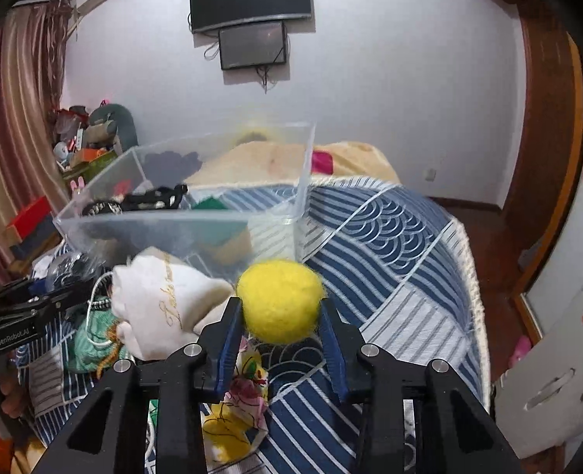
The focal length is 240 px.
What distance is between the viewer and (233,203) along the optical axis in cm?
26.1

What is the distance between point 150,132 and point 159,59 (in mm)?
566

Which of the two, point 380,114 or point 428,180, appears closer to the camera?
point 380,114

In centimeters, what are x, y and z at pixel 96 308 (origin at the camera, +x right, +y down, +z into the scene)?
(-16.1, 5.8, 14.3)

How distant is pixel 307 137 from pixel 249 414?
24.5cm

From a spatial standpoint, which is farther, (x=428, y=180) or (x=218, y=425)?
(x=428, y=180)

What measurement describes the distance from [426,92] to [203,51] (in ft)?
4.75

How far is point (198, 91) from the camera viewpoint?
1273 millimetres

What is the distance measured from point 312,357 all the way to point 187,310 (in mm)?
83

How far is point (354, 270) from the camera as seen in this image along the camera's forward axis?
0.577ft

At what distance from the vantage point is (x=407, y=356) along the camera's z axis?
0.12 m

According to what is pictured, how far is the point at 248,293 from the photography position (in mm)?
112

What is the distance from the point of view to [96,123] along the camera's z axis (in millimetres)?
1185

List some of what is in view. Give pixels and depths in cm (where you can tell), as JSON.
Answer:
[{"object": "floral yellow cloth", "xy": [239, 401], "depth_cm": 10.2}, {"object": "white cloth", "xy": [161, 296], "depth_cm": 11.7}, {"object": "beige blanket", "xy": [270, 157], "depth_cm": 26.6}, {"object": "clear plastic bin", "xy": [177, 227]}, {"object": "fuzzy yellow ball", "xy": [282, 300], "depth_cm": 10.7}]

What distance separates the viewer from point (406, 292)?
0.16 m

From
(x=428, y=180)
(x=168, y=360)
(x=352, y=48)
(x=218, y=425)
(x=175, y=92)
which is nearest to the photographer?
(x=168, y=360)

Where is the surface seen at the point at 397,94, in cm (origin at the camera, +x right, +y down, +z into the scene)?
(68.5, -91.4, 123.1)

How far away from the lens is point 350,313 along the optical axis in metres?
0.15
